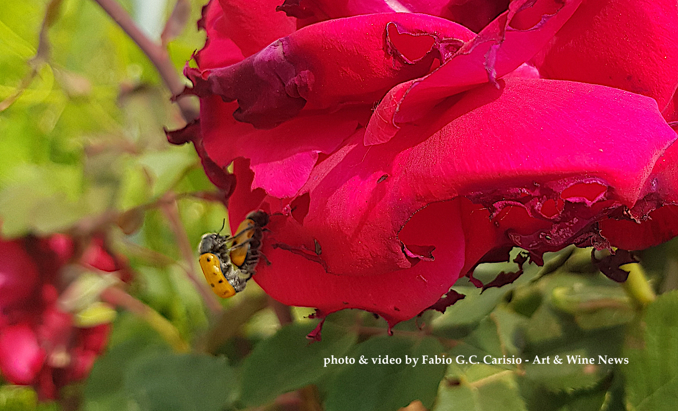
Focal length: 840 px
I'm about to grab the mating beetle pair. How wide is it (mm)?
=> 10 millimeters
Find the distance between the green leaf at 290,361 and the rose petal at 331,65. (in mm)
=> 70 millimeters
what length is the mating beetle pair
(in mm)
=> 16 millimeters
